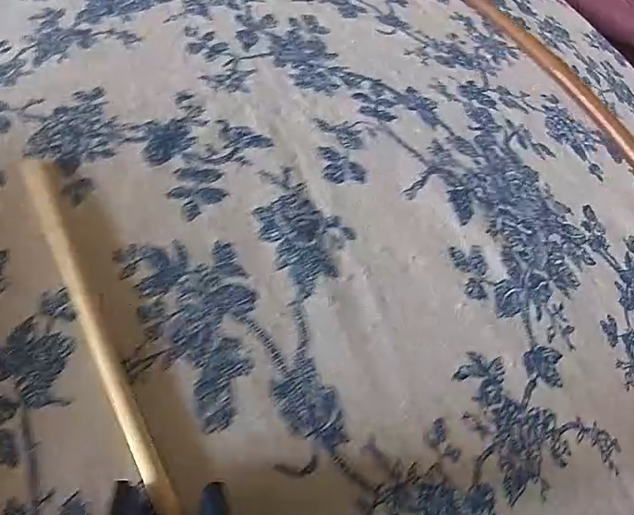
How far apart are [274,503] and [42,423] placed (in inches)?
2.37

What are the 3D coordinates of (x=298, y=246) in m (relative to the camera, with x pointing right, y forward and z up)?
(-0.006, 0.174, 0.003)

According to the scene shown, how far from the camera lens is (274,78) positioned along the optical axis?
0.229 m

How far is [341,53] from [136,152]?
117mm

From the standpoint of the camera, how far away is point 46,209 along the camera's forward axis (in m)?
0.162

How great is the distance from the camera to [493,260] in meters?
0.193

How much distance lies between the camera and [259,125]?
0.207 meters

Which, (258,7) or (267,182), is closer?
(267,182)

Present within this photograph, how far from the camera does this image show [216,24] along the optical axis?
9.82 inches

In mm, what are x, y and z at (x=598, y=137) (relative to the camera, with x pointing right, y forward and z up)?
(154, 276, 69)

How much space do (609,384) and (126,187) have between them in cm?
17.4

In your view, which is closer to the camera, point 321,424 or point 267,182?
point 321,424

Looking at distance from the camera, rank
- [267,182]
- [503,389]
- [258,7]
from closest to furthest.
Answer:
[503,389], [267,182], [258,7]

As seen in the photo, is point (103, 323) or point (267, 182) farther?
point (267, 182)

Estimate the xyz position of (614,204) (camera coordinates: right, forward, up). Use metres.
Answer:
(0.141, 0.241, 0.030)

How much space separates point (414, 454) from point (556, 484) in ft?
0.158

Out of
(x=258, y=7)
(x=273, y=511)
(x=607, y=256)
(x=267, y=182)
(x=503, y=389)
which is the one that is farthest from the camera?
(x=258, y=7)

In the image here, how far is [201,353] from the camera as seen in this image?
0.144 metres

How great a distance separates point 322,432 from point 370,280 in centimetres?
5.2

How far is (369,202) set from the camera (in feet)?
0.637

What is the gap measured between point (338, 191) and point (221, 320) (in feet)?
0.218

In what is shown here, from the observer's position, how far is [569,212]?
22.5cm

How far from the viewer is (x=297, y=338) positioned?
0.154 metres
